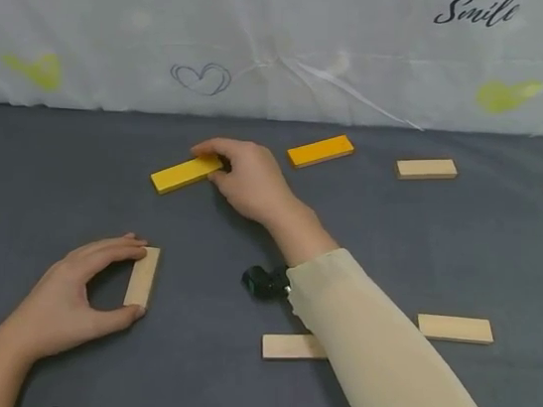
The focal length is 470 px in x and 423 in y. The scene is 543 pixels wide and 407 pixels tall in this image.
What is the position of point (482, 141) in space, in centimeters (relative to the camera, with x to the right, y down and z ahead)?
(29.0, -9.6, 66.2)

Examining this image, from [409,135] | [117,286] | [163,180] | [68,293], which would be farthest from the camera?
[409,135]

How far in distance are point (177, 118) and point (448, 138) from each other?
1.264 ft

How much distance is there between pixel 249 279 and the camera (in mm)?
526

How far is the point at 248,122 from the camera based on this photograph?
67.9cm

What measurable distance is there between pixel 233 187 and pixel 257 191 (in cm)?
2.9

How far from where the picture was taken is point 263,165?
53.7 centimetres

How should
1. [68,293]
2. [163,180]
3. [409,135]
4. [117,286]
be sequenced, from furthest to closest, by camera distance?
[409,135]
[163,180]
[117,286]
[68,293]

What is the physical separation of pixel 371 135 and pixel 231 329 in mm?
344

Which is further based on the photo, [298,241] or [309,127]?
[309,127]

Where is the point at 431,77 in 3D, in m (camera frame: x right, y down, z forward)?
(0.195, -0.170, 0.572)

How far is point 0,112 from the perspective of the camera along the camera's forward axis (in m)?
0.654

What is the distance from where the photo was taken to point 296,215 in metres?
0.514

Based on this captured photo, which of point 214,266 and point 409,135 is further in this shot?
point 409,135

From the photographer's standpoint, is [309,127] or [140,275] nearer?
[140,275]

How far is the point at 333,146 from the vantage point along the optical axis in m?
0.634

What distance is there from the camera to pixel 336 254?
0.464 metres

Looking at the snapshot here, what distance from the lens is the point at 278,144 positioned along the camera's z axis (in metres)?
0.641

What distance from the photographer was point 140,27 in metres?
0.498

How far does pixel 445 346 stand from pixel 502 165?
27.6cm

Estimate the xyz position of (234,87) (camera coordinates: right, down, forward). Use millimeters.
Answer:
(-48, -168, 598)

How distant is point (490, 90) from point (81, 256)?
0.531 m

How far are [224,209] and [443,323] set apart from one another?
0.928 ft
